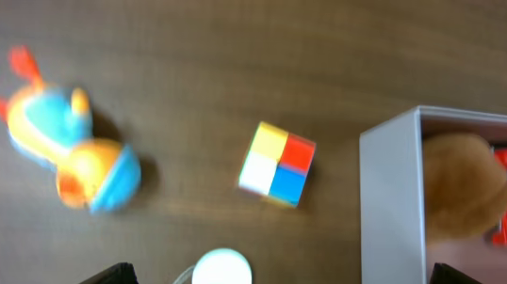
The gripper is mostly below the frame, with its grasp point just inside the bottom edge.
<question>In the wrist view, how should the gripper be shifted to sit in line with the yellow-and-blue duck toy @ (45, 116)?</question>
<answer>left 0.163 m, then up 0.014 m</answer>
<question>How far is the cube @ (278, 161) laterally from where the fingertips are?</question>
<answer>left 0.004 m</answer>
<question>How far must the end effector move forward until its tips are level with the yellow-and-blue duck toy @ (45, 116)?</question>
<answer>approx. 0.131 m</answer>
<question>what's the side-to-side gap from the fingers to the brown plush toy @ (466, 182)</question>
<answer>right 0.147 m</answer>
